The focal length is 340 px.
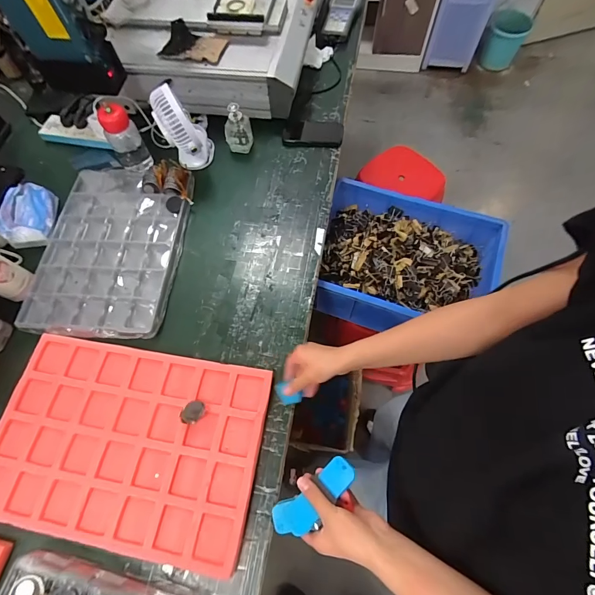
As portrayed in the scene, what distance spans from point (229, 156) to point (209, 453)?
75.1cm

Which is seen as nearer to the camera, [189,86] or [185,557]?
[185,557]

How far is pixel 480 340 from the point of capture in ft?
1.426

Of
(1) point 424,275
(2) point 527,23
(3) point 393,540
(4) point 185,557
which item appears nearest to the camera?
(3) point 393,540

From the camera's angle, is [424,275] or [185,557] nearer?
[185,557]

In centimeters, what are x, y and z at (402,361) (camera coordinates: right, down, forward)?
(15.1, 9.2, 49.1)

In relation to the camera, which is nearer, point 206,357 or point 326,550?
point 326,550

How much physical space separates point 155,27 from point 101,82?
10.46 inches

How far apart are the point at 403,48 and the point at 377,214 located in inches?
61.03

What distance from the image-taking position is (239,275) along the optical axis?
771 mm

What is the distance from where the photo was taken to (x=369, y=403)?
1.358m

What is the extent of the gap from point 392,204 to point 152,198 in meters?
0.646

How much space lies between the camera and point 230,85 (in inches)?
34.99

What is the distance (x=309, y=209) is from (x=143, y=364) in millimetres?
513

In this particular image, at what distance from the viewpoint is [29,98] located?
42.50 inches

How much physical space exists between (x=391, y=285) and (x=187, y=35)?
826mm

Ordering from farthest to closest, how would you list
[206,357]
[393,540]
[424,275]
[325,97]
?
[325,97] → [424,275] → [206,357] → [393,540]

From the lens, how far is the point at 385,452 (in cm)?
101.7

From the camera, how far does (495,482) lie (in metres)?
0.298

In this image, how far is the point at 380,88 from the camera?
1.990 meters

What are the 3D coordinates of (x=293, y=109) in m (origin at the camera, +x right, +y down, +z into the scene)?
(-0.011, -0.516, 0.940)

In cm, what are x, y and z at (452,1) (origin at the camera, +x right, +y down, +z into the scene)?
(78.9, -151.0, 176.7)

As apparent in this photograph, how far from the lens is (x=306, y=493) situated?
43.5 centimetres
